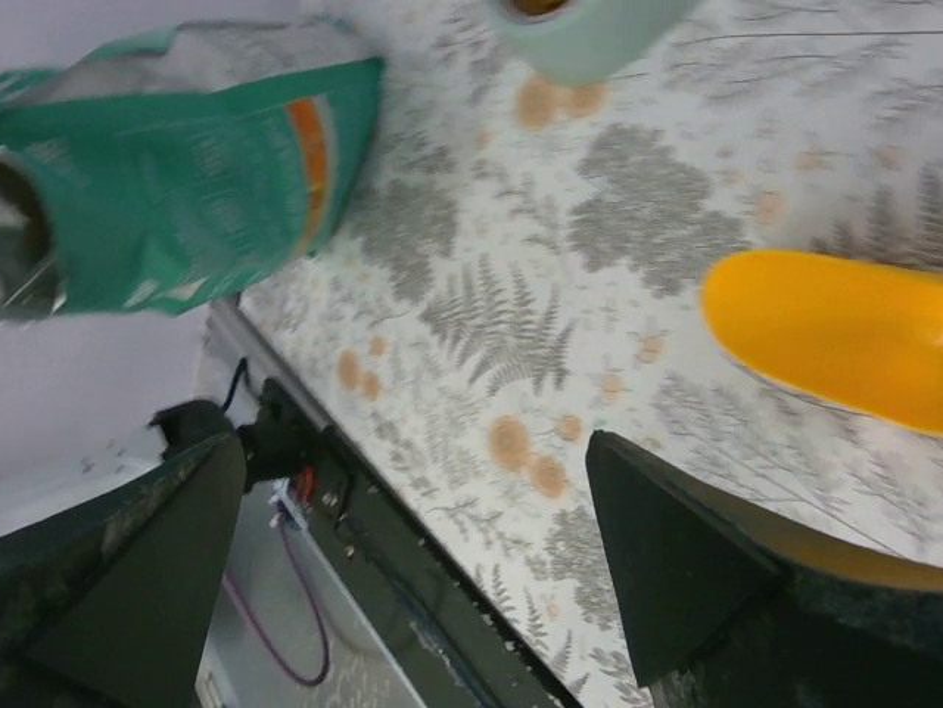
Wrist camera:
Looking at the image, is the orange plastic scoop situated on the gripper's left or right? Right
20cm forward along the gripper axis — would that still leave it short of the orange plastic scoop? No
